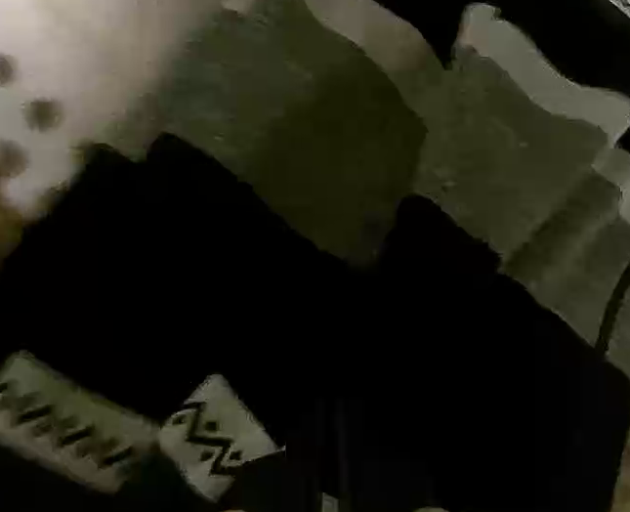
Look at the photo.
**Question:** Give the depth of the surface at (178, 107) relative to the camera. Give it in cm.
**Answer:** Around 18 cm

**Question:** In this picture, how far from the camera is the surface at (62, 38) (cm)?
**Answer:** Around 17 cm

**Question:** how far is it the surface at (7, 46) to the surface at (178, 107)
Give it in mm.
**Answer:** Around 60 mm

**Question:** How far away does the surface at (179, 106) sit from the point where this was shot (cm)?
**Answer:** Around 18 cm

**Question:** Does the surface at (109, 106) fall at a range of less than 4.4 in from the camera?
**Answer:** Nope

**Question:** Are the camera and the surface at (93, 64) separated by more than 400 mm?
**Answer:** Nope

